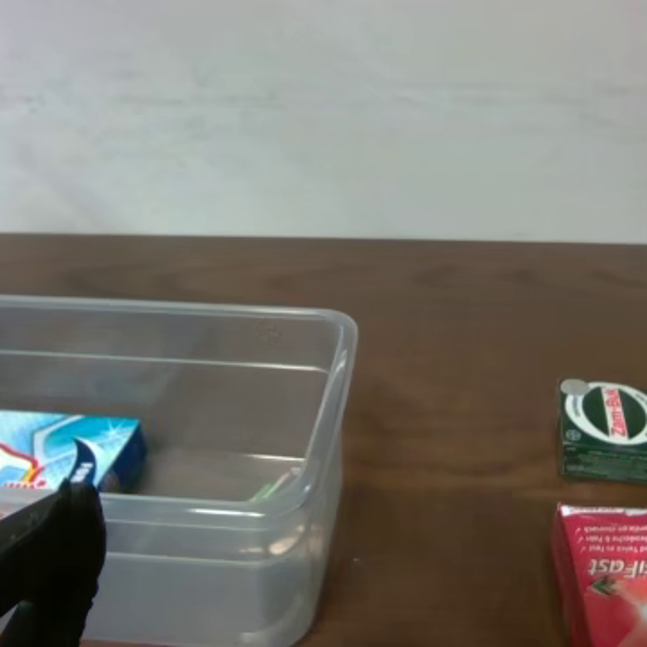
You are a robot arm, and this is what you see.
> Do you need to move left to be aligned with the container at pixel <227, 374>? (yes/no)
yes
> which direction should the robot hand go, and how much, to face the red box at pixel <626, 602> straight on
A rough figure will do.
right 9 centimeters, down 12 centimeters
> How far does the green pack sit from the gripper fingertips? A rough figure will do.
approx. 26 centimeters
> how far away is the red box from the camera in this shot
A rough figure will do.
approx. 22 centimeters
> How far must the jaws travel forward to reach the level of the container at pixel <227, 374>? A rough figure will do.
approx. 20 centimeters
